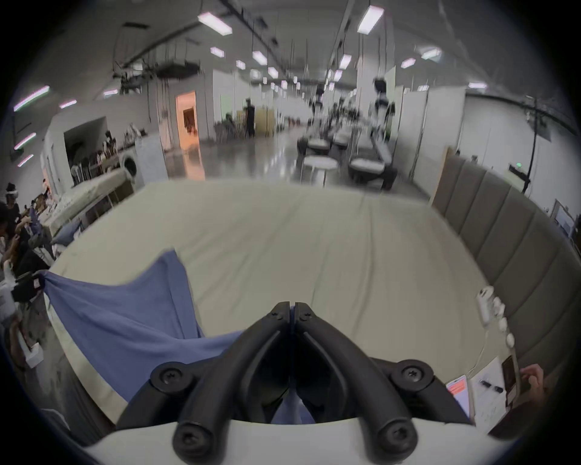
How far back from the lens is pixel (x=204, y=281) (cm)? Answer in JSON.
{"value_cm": 38.0}
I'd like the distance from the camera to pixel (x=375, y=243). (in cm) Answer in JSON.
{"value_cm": 52.4}
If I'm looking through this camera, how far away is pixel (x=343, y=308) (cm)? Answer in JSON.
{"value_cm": 34.1}
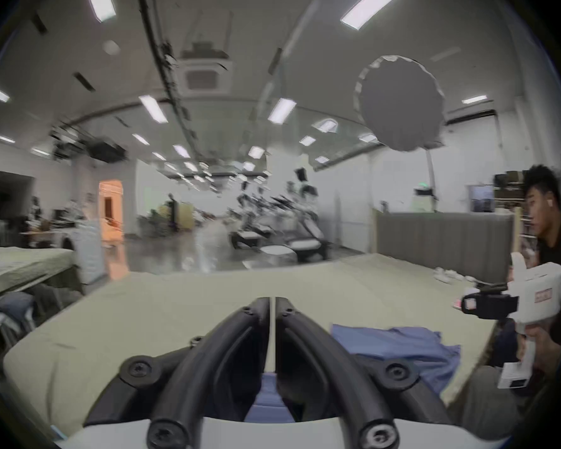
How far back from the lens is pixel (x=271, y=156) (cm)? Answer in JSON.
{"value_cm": 633.4}
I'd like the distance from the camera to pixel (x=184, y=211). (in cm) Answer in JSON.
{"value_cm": 703.4}
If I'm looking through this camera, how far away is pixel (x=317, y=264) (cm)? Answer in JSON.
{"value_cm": 123.8}
